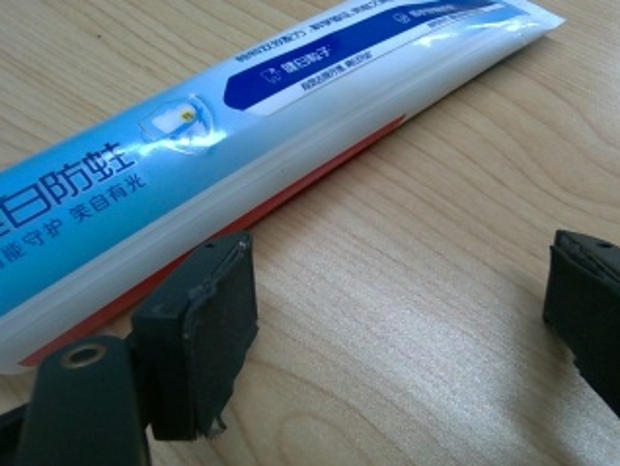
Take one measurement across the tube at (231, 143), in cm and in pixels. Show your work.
True size ≈ 3.6 cm
Opposite edges: (193, 78), (270, 208)
Apparent size = √((270 − 193)² + (208 − 78)²) = 151 px
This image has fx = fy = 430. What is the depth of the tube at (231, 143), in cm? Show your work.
Distance from the camera = focal length × true size / apparent size = 430 × 3.6 / 151 = 10.3 cm
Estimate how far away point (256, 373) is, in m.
0.10
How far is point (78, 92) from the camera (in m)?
0.15
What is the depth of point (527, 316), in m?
0.11
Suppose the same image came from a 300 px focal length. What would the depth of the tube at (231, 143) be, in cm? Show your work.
Distance from the camera = focal length × true size / apparent size = 300 × 3.6 / 151 = 7.2 cm
